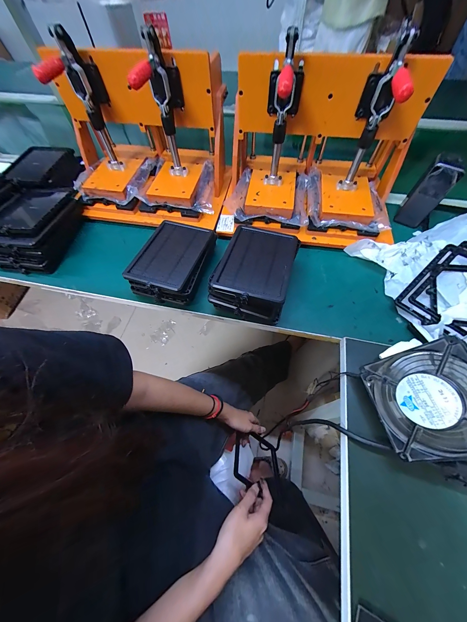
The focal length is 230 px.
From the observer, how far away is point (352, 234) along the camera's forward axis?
18.65 inches

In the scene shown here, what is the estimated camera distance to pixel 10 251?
0.45 metres

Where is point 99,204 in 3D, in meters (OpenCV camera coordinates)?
(-0.321, -0.257, 0.540)

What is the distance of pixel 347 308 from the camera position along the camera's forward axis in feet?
1.39

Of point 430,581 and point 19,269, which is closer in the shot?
point 430,581

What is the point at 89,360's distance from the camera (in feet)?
0.90

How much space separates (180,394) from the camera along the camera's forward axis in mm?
415

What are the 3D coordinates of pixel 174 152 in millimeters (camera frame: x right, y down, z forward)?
(-134, -363, 514)

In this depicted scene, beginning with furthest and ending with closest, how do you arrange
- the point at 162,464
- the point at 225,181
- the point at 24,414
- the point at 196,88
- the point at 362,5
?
the point at 362,5 → the point at 225,181 → the point at 196,88 → the point at 162,464 → the point at 24,414

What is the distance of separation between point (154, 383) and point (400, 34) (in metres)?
2.17

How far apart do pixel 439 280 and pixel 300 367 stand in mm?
801

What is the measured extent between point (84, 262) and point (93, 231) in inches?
3.71

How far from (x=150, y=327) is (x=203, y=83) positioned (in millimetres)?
1093

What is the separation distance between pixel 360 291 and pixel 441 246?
177mm

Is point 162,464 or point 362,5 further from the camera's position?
point 362,5

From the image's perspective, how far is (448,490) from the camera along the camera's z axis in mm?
279

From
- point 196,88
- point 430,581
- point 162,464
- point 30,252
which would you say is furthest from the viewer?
point 30,252

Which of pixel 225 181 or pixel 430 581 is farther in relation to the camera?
pixel 225 181

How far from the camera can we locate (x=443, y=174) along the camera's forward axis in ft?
1.39

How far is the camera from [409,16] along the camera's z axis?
1.19 metres

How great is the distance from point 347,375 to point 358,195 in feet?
1.24

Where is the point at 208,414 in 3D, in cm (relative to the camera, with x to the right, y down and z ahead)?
(-5.4, 22.1, 48.1)

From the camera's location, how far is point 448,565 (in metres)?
0.25
